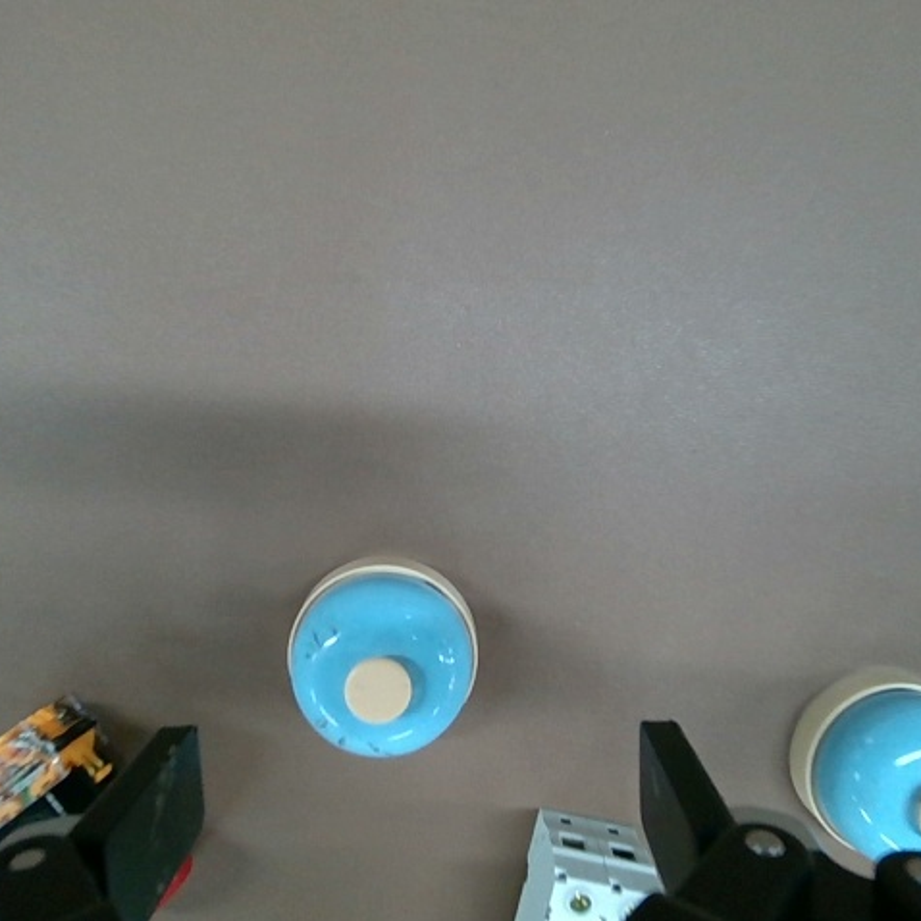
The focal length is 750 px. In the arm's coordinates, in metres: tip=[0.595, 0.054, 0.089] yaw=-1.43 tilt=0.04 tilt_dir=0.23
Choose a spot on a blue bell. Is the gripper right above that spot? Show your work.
Blue bell: at (380, 659)
Going straight down, the gripper lands at: (432, 642)
Error right in the picture ≈ -0.016 m
Error up in the picture ≈ -0.004 m
Picture right, in the arm's axes = (cos(yaw), sin(yaw)) = (cos(-1.43), sin(-1.43)) = (0.140, -0.990)
Picture up, in the arm's axes = (-sin(yaw), cos(yaw)) = (0.990, 0.140)
Move = error right × picture right + error up × picture up = -0.016 × (0.140, -0.990) + (-0.004) × (0.990, 0.140) = (-0.006, 0.015) m
Goal = tip + move = (0.595, 0.054) + (-0.006, 0.015) = (0.589, 0.069) m
Distance to move = √((-0.006)² + 0.015²) = 0.016 m
Lined up (within 0.02 m)? 0.016 < 0.02, so yes
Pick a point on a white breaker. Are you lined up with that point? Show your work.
White breaker: at (592, 879)
Going straight down, the gripper lands at: (432, 642)
Error right in the picture ≈ 0.049 m
Error up in the picture ≈ -0.075 m
Picture right, in the arm's axes = (cos(yaw), sin(yaw)) = (cos(-1.43), sin(-1.43)) = (0.140, -0.990)
Picture up, in the arm's axes = (-sin(yaw), cos(yaw)) = (0.990, 0.140)
Move = error right × picture right + error up × picture up = 0.049 × (0.140, -0.990) + (-0.075) × (0.990, 0.140) = (-0.067, -0.059) m
Goal = tip + move = (0.595, 0.054) + (-0.067, -0.059) = (0.528, -0.005) m
Distance to move = √((-0.067)² + (-0.059)²) = 0.089 m
Lined up (within 0.02 m)? 0.089 ≥ 0.02, so no
